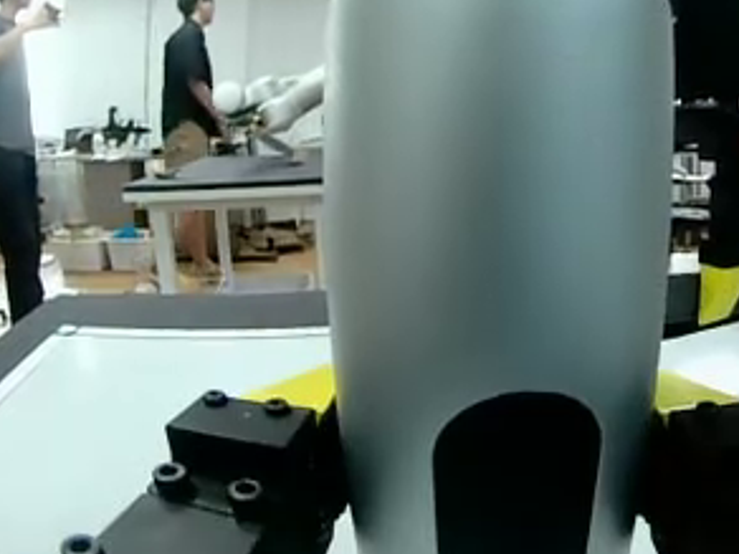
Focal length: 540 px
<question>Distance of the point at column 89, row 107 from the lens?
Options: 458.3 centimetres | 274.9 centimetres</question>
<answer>458.3 centimetres</answer>
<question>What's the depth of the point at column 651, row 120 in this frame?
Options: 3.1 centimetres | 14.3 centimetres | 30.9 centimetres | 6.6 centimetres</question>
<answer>6.6 centimetres</answer>
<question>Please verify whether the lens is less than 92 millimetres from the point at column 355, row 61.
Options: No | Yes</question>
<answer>Yes</answer>
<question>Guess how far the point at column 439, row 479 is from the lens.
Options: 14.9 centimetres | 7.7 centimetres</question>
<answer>7.7 centimetres</answer>
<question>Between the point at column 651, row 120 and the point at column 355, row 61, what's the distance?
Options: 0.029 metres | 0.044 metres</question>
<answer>0.044 metres</answer>
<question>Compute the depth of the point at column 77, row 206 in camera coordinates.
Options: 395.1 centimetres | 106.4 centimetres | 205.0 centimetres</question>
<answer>395.1 centimetres</answer>
